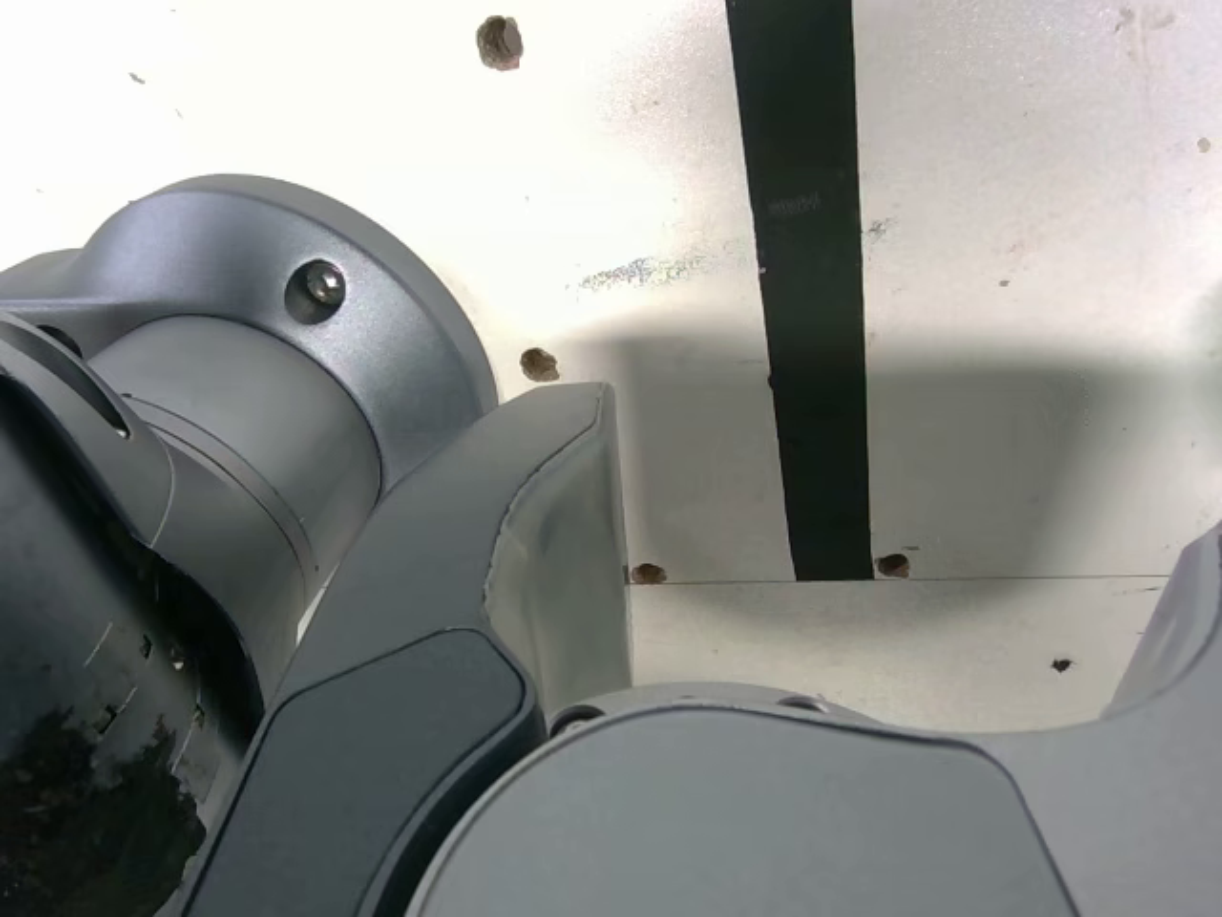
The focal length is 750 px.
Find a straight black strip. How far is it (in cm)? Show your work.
Pixel: (812, 287)
Opposite edges: (760, 291), (861, 286)
Size in the image = sqrt((861 - 760)**2 + (291 - 286)**2) = 101 px
Actual size ~ 2.0 cm
Distance = focal length * actual size / size in the image = 750 * 2.0 / 101 = 14.9 cm
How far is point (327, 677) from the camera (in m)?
0.072
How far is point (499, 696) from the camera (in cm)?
6.8
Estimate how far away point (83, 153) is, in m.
0.162
